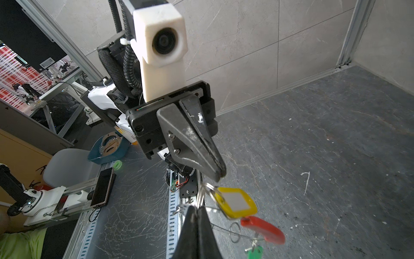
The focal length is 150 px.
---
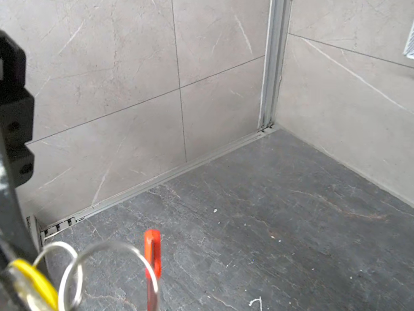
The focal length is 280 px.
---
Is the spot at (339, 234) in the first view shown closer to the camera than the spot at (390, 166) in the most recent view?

Yes

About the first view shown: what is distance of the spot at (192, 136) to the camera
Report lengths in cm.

Approx. 12.6cm

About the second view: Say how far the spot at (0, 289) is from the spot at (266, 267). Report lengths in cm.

Approx. 52.0cm

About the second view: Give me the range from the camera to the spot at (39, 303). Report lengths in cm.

Approx. 7.3cm

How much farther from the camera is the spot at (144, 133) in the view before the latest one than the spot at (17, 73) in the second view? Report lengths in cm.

3.8cm

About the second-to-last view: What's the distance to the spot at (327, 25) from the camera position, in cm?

Approx. 56.2cm

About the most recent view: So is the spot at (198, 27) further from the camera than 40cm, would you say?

Yes

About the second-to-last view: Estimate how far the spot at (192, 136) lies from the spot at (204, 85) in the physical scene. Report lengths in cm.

Approx. 7.7cm

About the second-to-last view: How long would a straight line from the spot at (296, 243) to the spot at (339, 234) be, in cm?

Approx. 9.5cm

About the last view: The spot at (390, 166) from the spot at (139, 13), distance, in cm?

Approx. 60.9cm

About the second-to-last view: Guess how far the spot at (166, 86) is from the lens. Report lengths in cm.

Approx. 15.9cm

